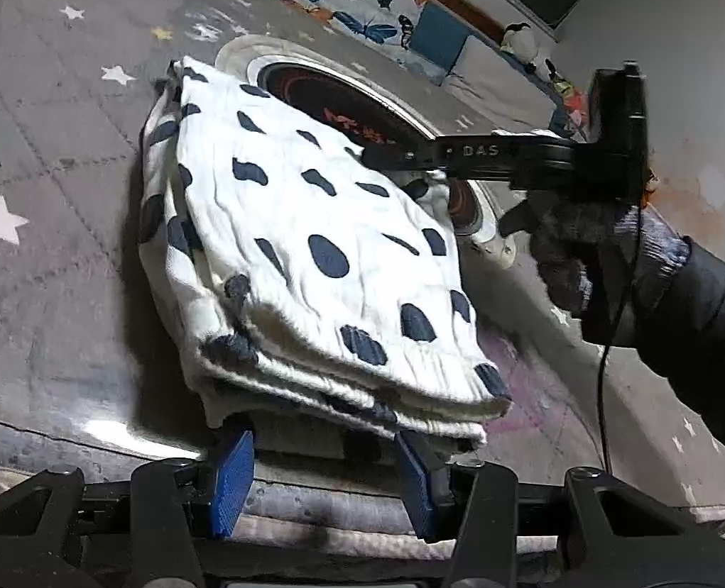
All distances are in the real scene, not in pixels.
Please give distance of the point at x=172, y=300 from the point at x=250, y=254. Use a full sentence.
As the crow flies, the point at x=172, y=300 to the point at x=250, y=254 is 1 inch.
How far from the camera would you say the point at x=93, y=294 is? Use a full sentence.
The scene depth at the point at x=93, y=294 is 7 inches.
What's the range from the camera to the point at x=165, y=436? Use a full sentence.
The camera sees the point at x=165, y=436 at a depth of 6 inches.
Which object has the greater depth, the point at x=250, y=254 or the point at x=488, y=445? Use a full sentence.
Comparing the point at x=488, y=445 and the point at x=250, y=254, the more distant object is the point at x=488, y=445.
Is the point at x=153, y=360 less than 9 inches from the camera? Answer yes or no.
Yes
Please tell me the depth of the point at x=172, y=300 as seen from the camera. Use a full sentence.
By my estimate, the point at x=172, y=300 is 6 inches from the camera.
